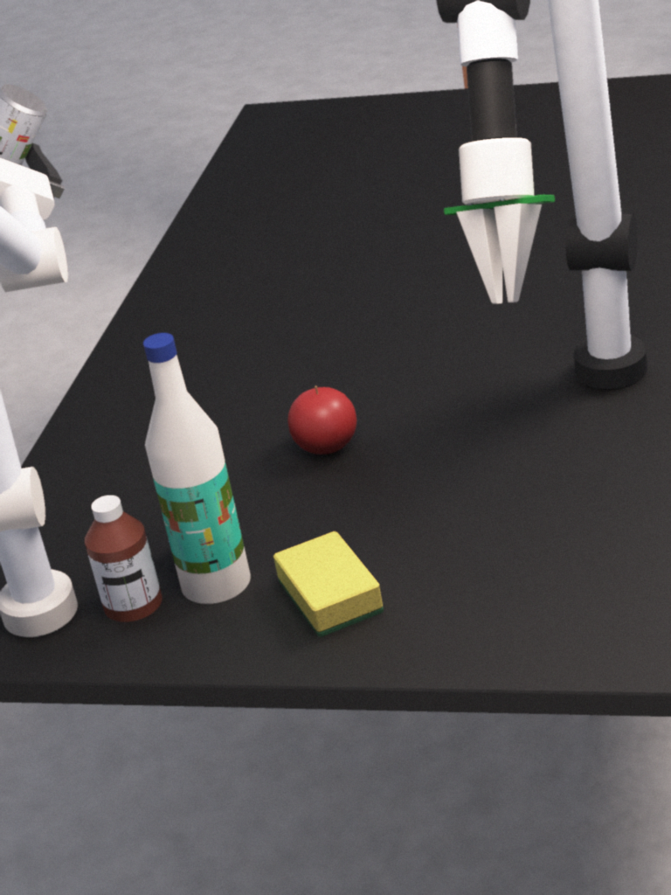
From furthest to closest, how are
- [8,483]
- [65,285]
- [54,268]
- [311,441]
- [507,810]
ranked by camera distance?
[65,285] → [507,810] → [311,441] → [54,268] → [8,483]

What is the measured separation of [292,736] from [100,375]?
70.7 centimetres

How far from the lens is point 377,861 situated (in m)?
2.350

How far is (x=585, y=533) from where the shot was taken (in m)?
1.767

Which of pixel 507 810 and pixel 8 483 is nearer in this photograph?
pixel 8 483

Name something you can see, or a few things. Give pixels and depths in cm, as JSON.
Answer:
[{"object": "sponge", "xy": [328, 584], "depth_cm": 169.9}]

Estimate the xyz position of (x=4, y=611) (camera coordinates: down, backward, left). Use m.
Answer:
(0.173, -1.752, 0.350)

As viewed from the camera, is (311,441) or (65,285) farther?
(65,285)

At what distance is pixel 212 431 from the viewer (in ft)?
5.523

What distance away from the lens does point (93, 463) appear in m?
2.038

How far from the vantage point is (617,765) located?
7.995ft

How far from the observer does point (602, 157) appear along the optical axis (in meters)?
1.831

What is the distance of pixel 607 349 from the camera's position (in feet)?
6.517

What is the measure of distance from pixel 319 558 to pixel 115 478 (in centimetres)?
36.9

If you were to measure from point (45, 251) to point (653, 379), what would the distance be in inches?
29.17

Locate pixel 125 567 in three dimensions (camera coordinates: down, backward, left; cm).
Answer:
(12.5, -172.2, 21.8)

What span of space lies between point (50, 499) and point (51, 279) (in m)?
0.304

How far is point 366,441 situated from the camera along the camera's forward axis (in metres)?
1.985
